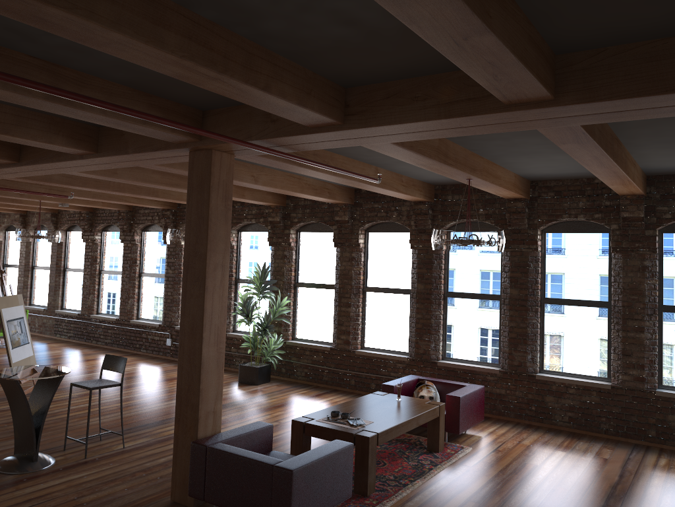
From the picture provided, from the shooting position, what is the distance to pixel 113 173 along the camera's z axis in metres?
7.67

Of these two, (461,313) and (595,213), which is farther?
(461,313)

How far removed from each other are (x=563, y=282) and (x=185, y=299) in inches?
213

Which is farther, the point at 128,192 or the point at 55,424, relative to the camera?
the point at 128,192

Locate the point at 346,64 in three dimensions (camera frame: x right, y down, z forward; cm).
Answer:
(6, -104, 373)

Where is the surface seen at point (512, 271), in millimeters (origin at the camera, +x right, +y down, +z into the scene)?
(2512, 647, 8381)

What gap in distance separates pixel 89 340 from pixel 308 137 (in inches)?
444

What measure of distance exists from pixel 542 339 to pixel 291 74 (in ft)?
20.0

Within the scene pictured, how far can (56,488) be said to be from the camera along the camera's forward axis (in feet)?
17.3

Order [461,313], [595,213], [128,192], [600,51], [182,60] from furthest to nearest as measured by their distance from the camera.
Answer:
1. [128,192]
2. [461,313]
3. [595,213]
4. [600,51]
5. [182,60]

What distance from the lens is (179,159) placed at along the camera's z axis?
576 centimetres

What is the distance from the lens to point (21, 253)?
15.6m

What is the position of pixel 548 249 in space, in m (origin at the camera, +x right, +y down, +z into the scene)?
(3.00, 0.32, 8.32)

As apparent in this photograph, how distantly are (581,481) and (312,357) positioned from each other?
517 centimetres

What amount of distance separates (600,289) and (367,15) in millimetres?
6284

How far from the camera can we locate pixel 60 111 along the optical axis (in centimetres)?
415

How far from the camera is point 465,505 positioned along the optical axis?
524cm

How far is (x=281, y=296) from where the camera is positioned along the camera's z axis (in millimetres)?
10658

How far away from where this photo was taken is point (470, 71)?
2988 mm

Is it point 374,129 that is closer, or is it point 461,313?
point 374,129

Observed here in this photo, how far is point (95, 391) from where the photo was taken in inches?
357

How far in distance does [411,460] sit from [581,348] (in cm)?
313

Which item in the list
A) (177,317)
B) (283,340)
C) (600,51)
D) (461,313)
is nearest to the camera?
(600,51)
